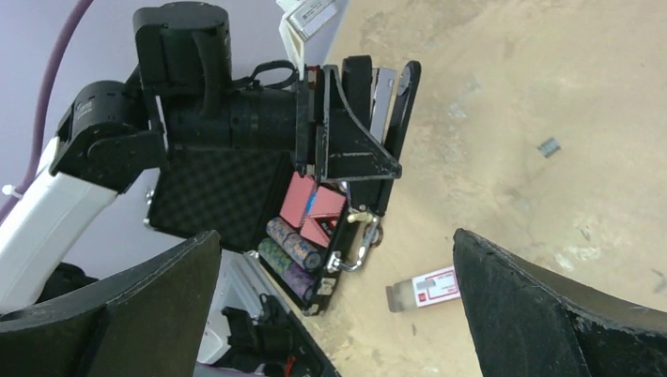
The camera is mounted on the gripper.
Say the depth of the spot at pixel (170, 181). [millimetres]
743 mm.
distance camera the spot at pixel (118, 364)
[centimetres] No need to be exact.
8 cm.
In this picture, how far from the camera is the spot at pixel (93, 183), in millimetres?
332 mm.
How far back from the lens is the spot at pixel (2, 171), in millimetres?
650 mm.
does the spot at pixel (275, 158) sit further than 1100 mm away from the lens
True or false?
False.
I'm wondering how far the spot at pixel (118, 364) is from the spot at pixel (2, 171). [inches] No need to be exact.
30 in.
